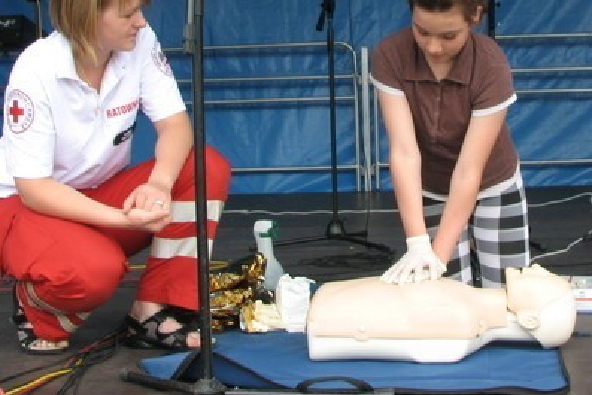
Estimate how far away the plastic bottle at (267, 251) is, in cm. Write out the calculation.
Edges: (259, 219), (274, 290)
Actual span ≈ 21.1 cm
Span in pixels = √((274 - 259)² + (290 - 219)²) = 73 px
Focal length ≈ 990 px
Depth = focal length × actual span / span in pixels = 990 × 21.1 / 73 = 286.2 cm
